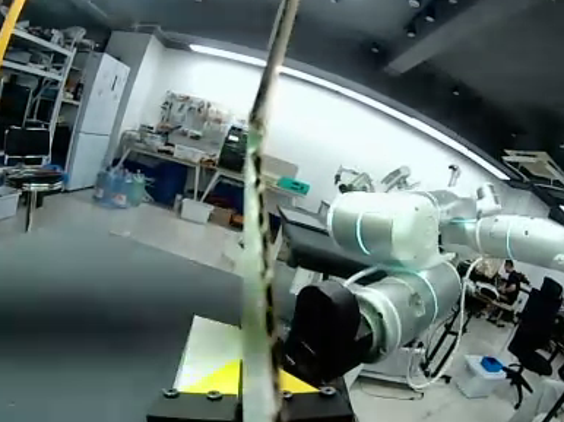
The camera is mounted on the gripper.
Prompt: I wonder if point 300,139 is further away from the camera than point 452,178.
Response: Yes.

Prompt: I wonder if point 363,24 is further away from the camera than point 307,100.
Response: No.

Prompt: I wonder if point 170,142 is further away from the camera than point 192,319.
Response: Yes.

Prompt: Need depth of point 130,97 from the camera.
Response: 13.2 feet.

